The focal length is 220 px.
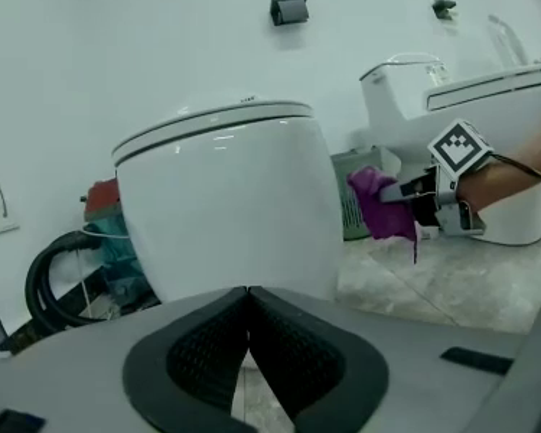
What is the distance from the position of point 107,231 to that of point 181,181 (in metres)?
0.570

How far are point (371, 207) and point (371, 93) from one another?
2.193ft

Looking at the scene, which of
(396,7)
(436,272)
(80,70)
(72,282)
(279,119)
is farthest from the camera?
(396,7)

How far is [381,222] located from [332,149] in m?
0.753

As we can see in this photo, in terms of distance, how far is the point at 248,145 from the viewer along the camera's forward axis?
206 millimetres

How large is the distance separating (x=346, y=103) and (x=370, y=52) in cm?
35.0

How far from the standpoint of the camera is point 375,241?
0.762 meters

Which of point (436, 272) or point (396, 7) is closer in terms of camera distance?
point (436, 272)

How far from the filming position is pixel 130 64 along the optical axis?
0.806m

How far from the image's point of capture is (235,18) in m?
0.823

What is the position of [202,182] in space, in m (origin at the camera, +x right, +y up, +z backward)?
(-0.066, 0.032, -0.203)

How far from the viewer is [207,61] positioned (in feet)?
2.834

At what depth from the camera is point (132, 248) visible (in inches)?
23.94

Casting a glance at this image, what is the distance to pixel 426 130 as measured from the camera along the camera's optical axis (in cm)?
60.7

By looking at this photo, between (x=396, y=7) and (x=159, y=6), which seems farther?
(x=396, y=7)

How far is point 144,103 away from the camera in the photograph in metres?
0.871

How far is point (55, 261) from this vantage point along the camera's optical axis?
1.794 feet

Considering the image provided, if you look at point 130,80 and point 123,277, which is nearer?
point 123,277

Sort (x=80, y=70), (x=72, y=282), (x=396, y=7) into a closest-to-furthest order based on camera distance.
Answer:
(x=72, y=282), (x=80, y=70), (x=396, y=7)

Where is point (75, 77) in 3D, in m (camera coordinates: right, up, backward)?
(-0.946, 0.656, -0.682)

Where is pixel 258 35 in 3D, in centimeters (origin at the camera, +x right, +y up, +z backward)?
(-3.6, 89.4, -86.4)

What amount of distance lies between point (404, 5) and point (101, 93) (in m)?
1.894

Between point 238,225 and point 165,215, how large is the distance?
0.257ft
